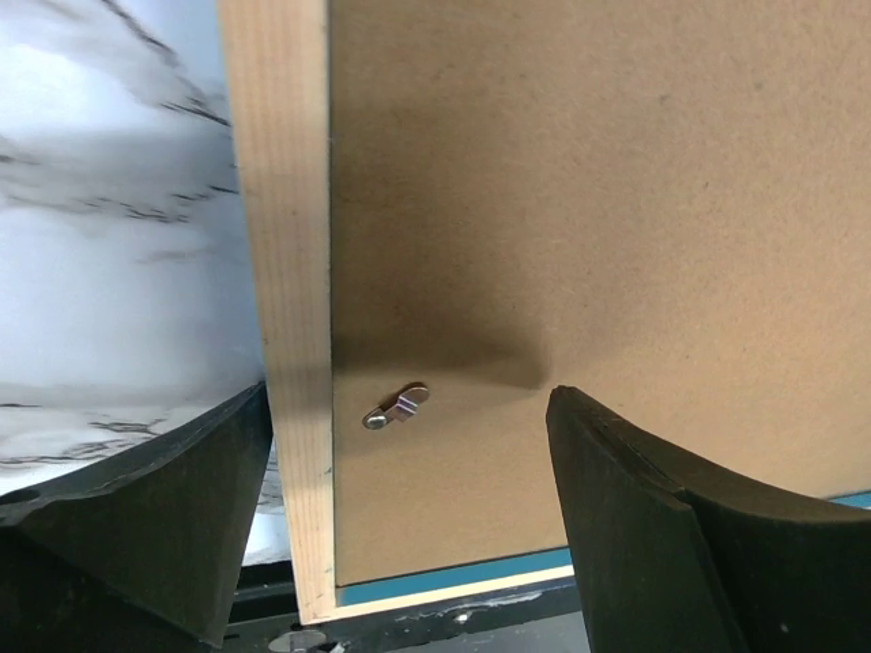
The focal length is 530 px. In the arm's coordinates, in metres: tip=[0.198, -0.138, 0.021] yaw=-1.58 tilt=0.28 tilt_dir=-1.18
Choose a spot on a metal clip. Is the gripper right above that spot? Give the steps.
Metal clip: pixel (403, 404)
Where the gripper would land: (414, 394)
Gap right in the picture ≈ -0.003 m
Gap up in the picture ≈ -0.004 m
Picture right, in the arm's axes = (cos(yaw), sin(yaw)) = (cos(-1.58), sin(-1.58)) = (-0.009, -1.000)
Picture up, in the arm's axes = (-sin(yaw), cos(yaw)) = (1.000, -0.009)
Move = gap right * picture right + gap up * picture up = -0.003 * (-0.009, -1.000) + (-0.004) * (1.000, -0.009) = (-0.004, 0.003) m
Target = tip + move = (0.198, -0.138) + (-0.004, 0.003) = (0.194, -0.135) m
Distance to move = sqrt((-0.004)^2 + 0.003^2) = 0.005 m
Lined up (within 0.02 m)? 0.005 < 0.02, so yes
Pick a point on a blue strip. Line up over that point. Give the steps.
Blue strip: pixel (376, 591)
Where the gripper would land: (414, 394)
Gap right in the picture ≈ -0.023 m
Gap up in the picture ≈ -0.126 m
Picture right, in the arm's axes = (cos(yaw), sin(yaw)) = (cos(-1.58), sin(-1.58)) = (-0.009, -1.000)
Picture up, in the arm's axes = (-sin(yaw), cos(yaw)) = (1.000, -0.009)
Move = gap right * picture right + gap up * picture up = -0.023 * (-0.009, -1.000) + (-0.126) * (1.000, -0.009) = (-0.126, 0.024) m
Target = tip + move = (0.198, -0.138) + (-0.126, 0.024) = (0.072, -0.114) m
Distance to move = sqrt((-0.126)^2 + 0.024^2) = 0.128 m
Lined up already (within 0.02 m)? 0.128 >= 0.02, so no
